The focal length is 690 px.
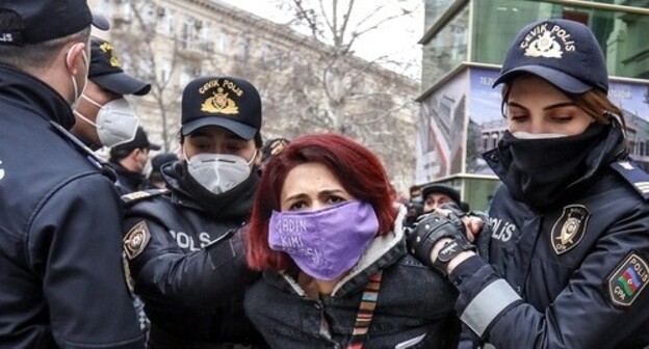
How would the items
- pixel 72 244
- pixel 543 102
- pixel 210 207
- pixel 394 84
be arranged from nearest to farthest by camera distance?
1. pixel 72 244
2. pixel 543 102
3. pixel 210 207
4. pixel 394 84

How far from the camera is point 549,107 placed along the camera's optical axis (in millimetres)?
1979

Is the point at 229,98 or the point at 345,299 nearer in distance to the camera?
the point at 345,299

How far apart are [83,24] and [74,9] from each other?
0.18ft

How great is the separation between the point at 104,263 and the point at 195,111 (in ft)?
3.86

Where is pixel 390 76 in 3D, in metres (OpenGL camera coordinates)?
(1.81, 2.69, -18.80)

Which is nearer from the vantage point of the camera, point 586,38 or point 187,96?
point 586,38

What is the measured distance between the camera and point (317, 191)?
212cm

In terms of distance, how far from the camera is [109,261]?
5.79 ft

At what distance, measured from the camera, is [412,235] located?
2.14m

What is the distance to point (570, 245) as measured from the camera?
1.91 meters

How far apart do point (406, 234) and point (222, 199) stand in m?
0.83

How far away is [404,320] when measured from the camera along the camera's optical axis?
210cm

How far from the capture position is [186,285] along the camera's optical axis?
7.27ft

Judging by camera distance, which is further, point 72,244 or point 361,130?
point 361,130

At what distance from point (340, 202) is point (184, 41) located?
24.1m

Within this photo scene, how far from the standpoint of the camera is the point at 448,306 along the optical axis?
2119mm

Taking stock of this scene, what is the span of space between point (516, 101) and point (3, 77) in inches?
57.2

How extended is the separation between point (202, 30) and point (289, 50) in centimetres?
1346

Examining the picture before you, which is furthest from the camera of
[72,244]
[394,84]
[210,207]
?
[394,84]

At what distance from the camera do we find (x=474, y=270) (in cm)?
193

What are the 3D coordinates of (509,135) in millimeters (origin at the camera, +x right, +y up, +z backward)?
(563, 119, -2092)

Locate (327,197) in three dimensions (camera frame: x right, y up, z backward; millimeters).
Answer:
(8, -72, -2123)
